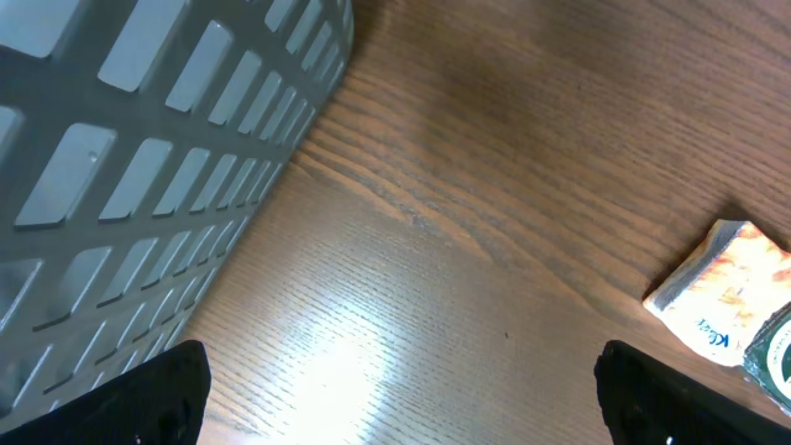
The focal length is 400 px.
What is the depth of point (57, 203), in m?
0.102
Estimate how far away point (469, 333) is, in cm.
27.3
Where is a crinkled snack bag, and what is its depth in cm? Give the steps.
Position in the image: (726, 289)
Opposite edges: (684, 343), (769, 238)
Size in pixels = √((769 − 684)² + (343 − 238)²) = 135 px
Real size ≈ 7.7 cm
Distance from the camera = focal length × real size / size in pixels = 400 × 7.7 / 135 = 22.8 cm
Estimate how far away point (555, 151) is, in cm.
26.6
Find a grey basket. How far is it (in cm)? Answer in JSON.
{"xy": [166, 92], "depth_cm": 11.5}
